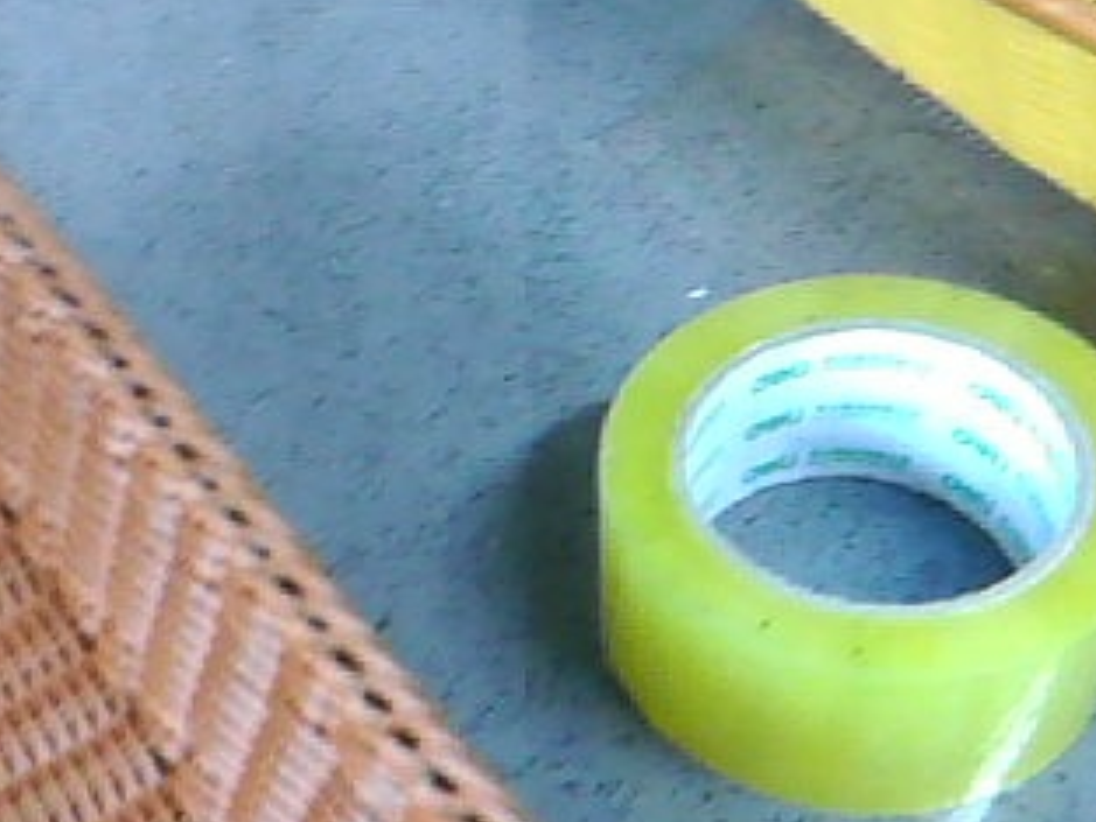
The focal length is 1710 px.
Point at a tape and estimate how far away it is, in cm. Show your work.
Position in the image: (940, 390)
Endpoints: (887, 278), (887, 809)
Apparent span = 809 − 278 = 531 px
True span ≈ 11.8 cm
Depth = focal length × true span ÷ apparent span = 1710 × 11.8 ÷ 531 = 38.0 cm
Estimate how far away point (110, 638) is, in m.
0.39
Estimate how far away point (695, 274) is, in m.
0.46
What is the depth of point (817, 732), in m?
0.34
